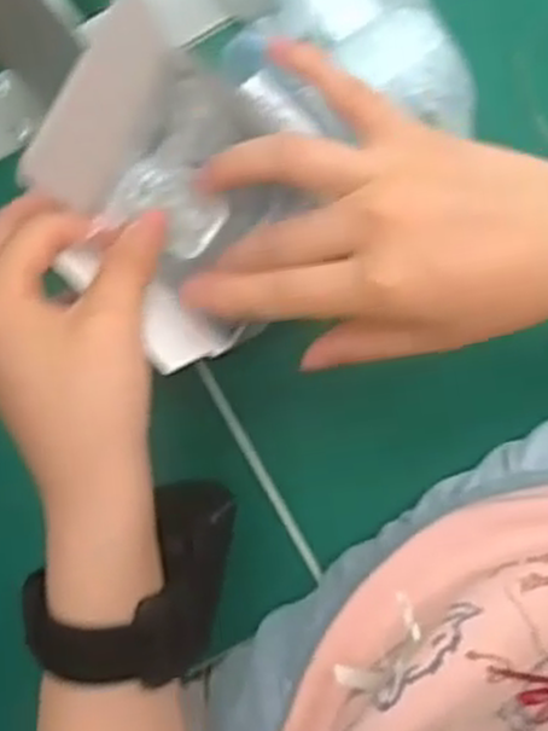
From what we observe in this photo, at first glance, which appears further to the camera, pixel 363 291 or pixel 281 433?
pixel 281 433

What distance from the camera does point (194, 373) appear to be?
52.5cm

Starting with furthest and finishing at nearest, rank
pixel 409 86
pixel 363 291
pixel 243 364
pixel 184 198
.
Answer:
pixel 243 364 → pixel 409 86 → pixel 184 198 → pixel 363 291

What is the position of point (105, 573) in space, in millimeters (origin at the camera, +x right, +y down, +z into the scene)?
(-58, 70, 331)

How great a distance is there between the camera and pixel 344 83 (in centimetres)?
32.4

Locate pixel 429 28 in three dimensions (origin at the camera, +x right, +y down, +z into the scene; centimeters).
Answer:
(7.5, -16.3, 45.4)

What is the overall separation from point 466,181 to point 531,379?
0.23 m

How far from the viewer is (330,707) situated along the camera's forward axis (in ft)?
1.13

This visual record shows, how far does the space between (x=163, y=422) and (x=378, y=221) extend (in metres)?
0.25

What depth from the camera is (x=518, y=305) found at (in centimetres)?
32.0

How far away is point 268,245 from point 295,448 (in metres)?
0.21

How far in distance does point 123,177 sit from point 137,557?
5.34 inches

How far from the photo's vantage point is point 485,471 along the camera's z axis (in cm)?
46.6

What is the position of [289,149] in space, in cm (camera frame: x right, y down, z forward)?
(0.5, -7.3, 31.7)

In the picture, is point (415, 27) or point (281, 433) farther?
point (281, 433)

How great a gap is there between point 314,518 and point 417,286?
24.1 cm

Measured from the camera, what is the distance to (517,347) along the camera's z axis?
1.725 feet

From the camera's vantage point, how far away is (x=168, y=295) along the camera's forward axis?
35.7 cm

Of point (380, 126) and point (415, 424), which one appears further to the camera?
point (415, 424)

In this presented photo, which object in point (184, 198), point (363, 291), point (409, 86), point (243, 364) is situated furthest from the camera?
point (243, 364)

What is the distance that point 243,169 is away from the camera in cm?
32.8

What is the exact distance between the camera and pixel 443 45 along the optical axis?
45.0 cm

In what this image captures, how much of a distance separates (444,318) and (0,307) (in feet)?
0.49
